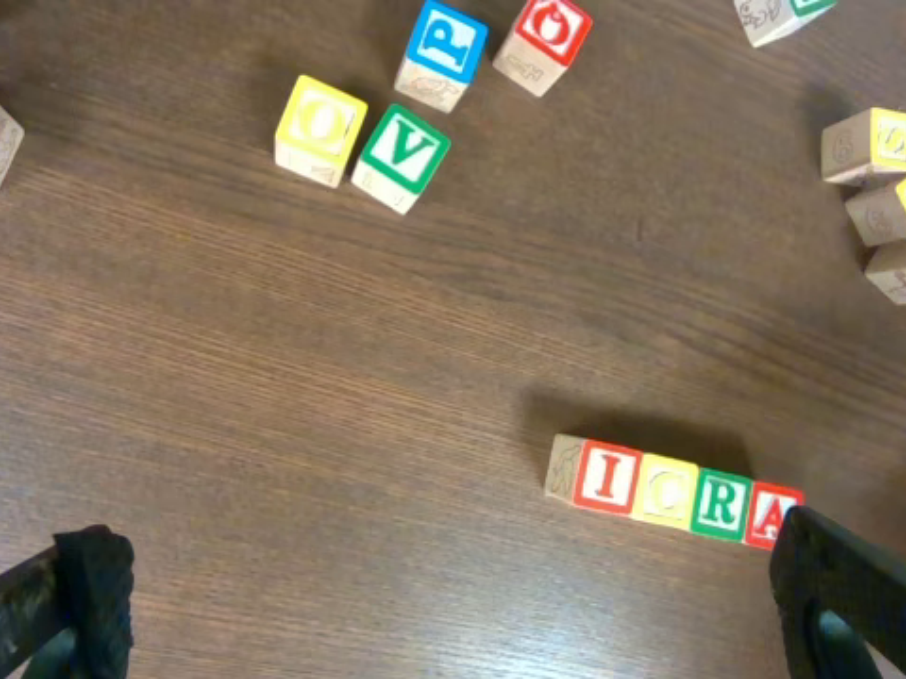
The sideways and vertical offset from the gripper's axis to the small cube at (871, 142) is 23.2 cm to the right and 2.5 cm up.
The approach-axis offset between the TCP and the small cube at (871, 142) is 26.4 cm.
